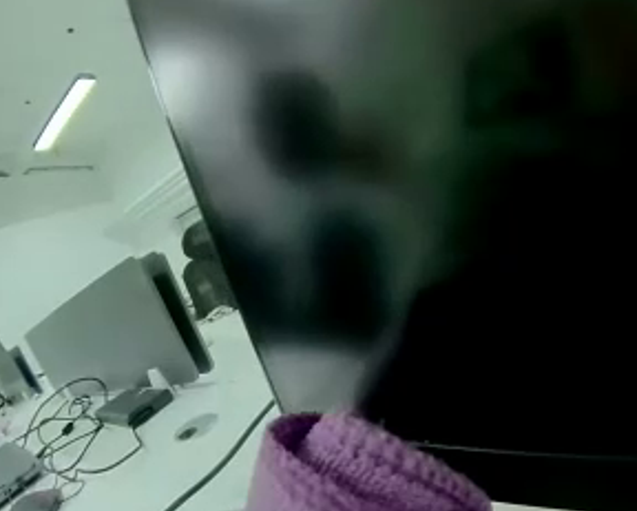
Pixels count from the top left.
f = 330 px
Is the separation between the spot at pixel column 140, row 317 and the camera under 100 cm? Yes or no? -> Yes.
